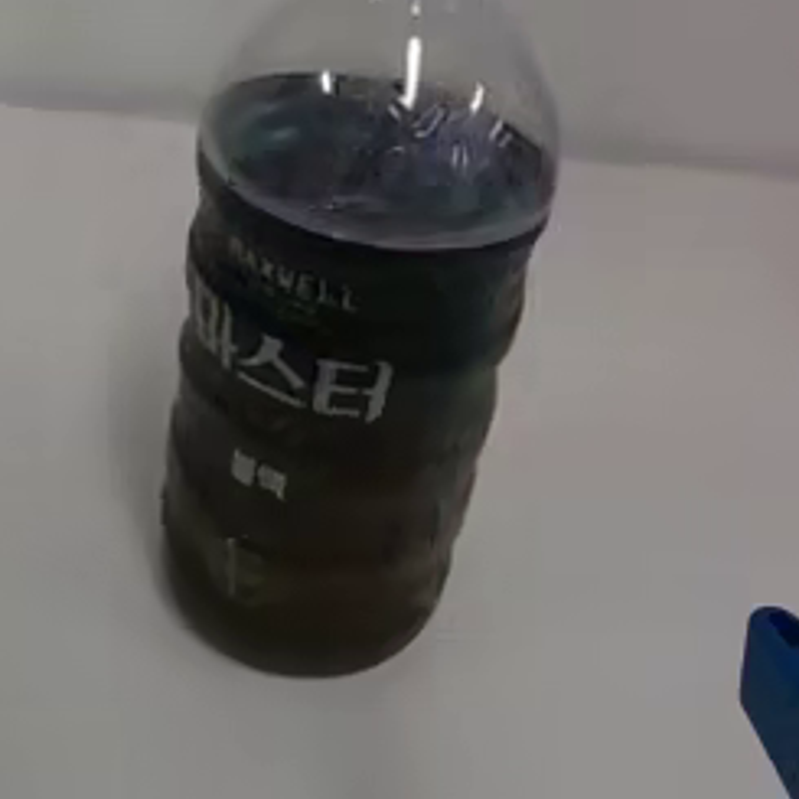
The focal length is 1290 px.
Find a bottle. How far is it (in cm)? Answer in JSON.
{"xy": [376, 194], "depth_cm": 21.9}
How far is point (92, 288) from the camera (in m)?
0.41
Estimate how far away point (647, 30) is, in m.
0.49
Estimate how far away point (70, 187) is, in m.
0.46
